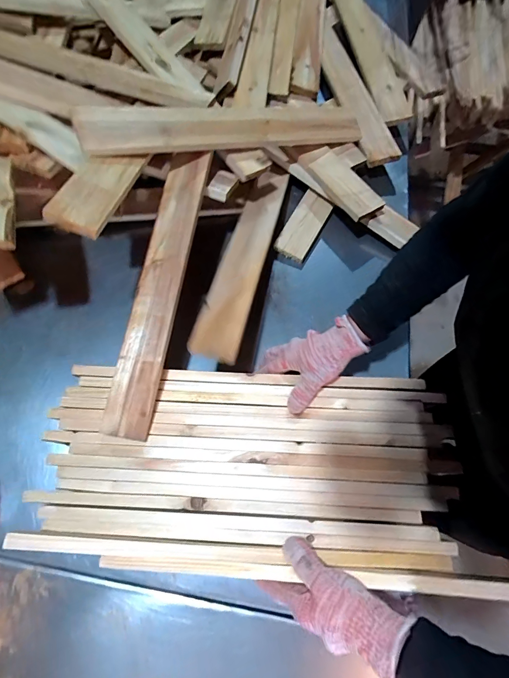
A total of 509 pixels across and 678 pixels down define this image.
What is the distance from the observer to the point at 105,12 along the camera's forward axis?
26.25 inches

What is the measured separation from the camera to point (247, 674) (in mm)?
417

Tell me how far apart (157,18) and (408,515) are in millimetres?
1028

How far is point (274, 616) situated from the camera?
16.86 inches

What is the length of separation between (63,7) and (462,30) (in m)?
1.191

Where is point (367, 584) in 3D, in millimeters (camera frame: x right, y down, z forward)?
(118, 258, 358)

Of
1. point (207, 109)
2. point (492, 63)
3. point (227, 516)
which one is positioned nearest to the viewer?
point (227, 516)

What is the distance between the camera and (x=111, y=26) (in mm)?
700

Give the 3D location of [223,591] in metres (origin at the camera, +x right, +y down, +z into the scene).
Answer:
(-0.039, 0.326, 0.443)

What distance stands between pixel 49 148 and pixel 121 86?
175mm

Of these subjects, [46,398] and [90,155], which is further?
[46,398]

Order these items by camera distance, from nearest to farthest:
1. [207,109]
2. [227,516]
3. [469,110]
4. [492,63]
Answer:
[227,516]
[207,109]
[469,110]
[492,63]

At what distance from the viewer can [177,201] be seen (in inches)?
20.08

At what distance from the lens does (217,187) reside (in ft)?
1.780

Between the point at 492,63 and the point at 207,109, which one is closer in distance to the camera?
the point at 207,109

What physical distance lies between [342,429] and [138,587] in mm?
337

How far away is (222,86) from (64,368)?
57.4cm

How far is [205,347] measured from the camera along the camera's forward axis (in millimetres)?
452

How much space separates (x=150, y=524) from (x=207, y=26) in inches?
35.04

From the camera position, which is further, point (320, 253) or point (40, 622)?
point (320, 253)

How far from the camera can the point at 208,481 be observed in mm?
435

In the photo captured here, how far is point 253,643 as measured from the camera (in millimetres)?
423

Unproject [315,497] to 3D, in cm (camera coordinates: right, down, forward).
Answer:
(7.7, 19.7, 42.4)
